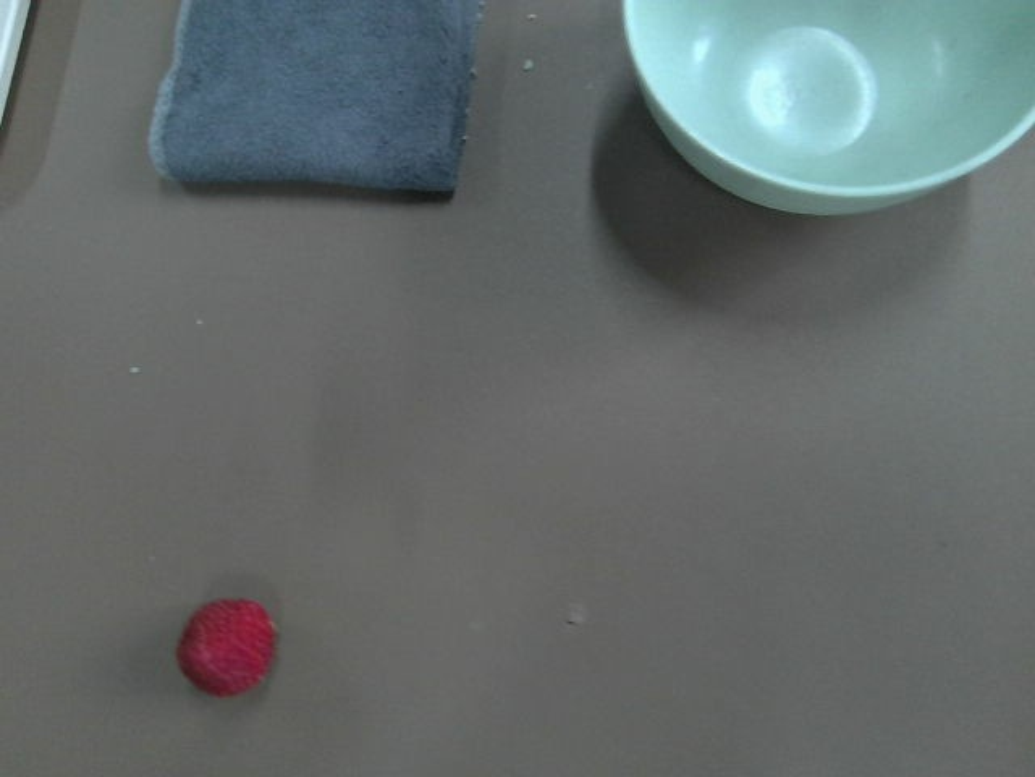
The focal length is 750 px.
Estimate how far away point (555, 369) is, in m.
0.275
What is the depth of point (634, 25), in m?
0.241
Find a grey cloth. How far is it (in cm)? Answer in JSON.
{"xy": [282, 89], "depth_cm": 29.4}
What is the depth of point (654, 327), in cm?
27.4
